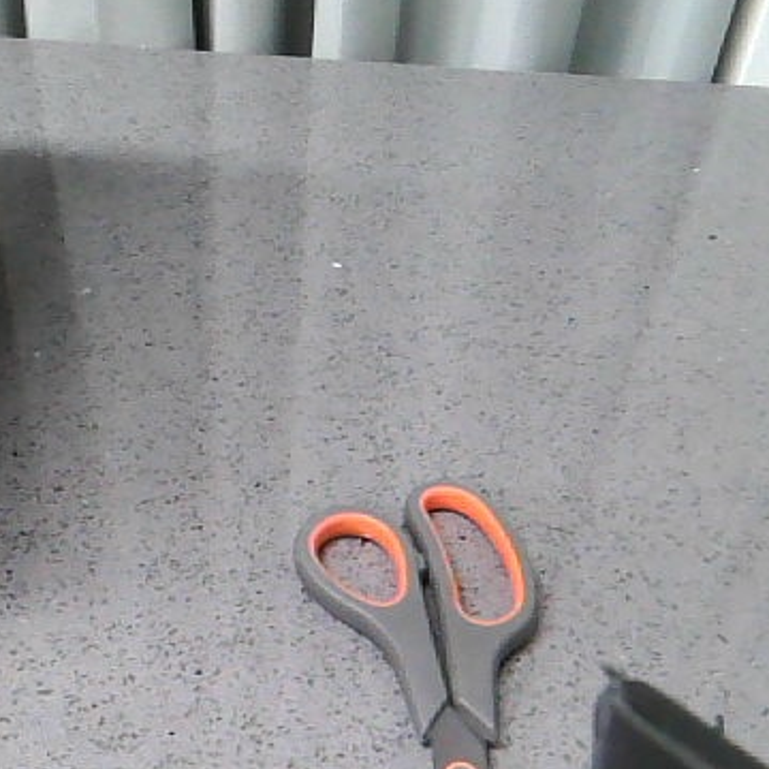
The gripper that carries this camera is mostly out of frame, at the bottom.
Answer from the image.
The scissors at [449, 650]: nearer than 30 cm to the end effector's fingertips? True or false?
True.
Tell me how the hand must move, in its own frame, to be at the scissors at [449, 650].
Right: 5.9 cm / down: 9.3 cm / forward: 18.4 cm.
